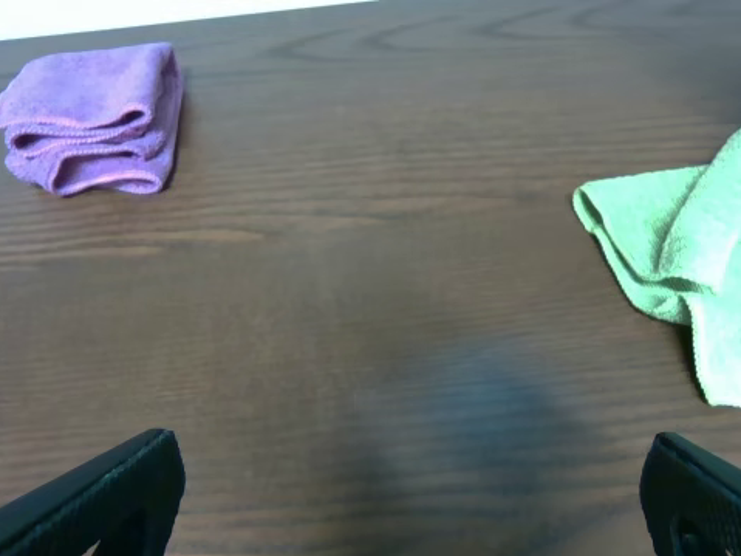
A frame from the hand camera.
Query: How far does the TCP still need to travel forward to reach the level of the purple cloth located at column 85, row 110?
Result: 28 cm or so.
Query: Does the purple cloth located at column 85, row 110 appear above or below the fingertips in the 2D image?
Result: In the 2D image, the purple cloth located at column 85, row 110 is above the fingertips.
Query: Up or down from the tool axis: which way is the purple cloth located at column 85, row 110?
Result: Move the gripper up.
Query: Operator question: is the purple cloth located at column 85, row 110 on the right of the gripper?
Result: No.
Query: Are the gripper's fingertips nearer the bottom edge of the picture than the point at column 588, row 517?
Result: No.
